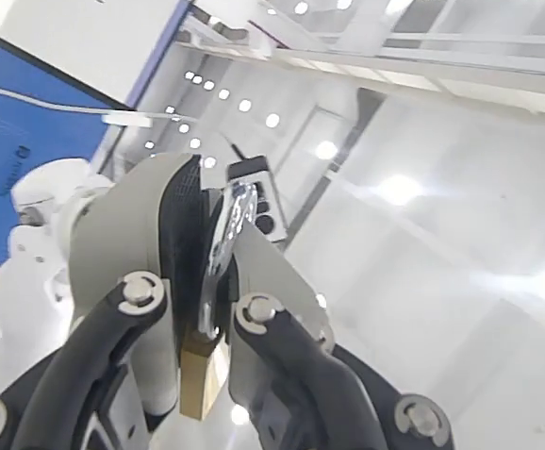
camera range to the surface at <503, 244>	703.9 cm
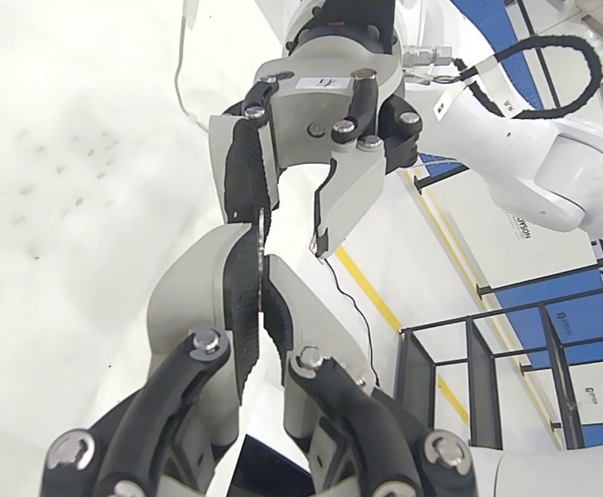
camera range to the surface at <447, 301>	356.1 cm
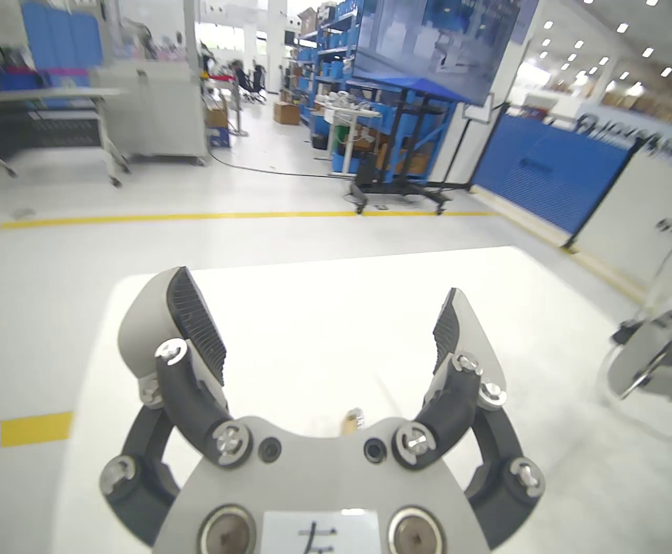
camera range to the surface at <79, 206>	178.9 cm
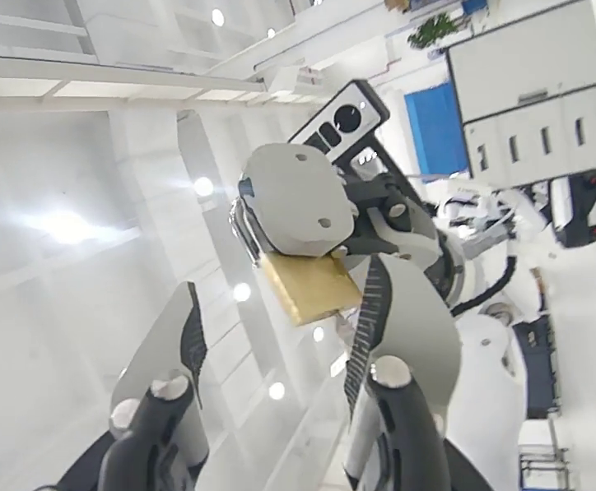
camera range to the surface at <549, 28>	177.9 cm
